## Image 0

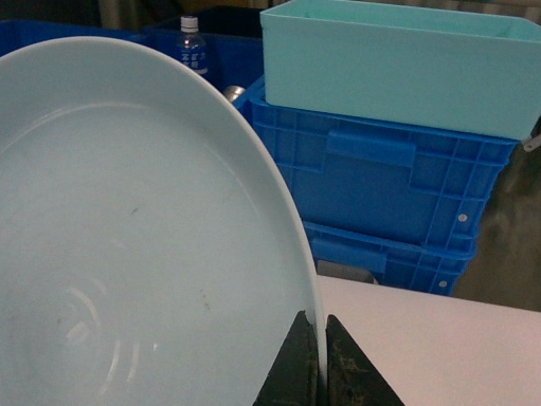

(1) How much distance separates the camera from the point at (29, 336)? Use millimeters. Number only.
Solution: 136
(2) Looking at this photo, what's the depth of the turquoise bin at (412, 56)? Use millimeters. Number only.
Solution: 453
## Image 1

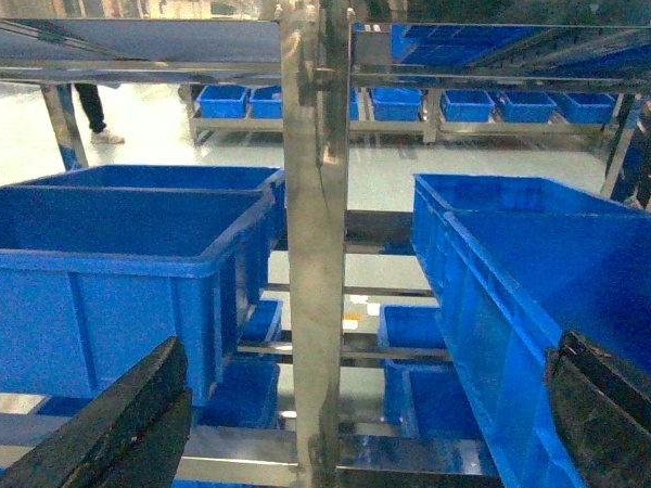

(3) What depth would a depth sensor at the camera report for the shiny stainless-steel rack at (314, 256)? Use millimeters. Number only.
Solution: 298
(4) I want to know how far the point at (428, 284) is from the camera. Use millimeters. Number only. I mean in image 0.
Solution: 585
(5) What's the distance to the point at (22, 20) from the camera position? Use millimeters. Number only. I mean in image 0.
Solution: 953
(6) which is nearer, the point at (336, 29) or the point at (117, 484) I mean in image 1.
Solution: point at (117, 484)
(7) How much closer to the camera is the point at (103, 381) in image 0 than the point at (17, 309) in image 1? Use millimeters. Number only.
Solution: 320
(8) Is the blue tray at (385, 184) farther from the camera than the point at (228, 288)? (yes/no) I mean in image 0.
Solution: Yes.
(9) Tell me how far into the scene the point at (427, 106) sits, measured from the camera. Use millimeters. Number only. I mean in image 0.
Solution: 473
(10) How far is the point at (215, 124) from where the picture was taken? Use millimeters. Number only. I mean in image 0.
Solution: 111
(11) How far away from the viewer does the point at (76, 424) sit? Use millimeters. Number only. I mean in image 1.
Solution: 75
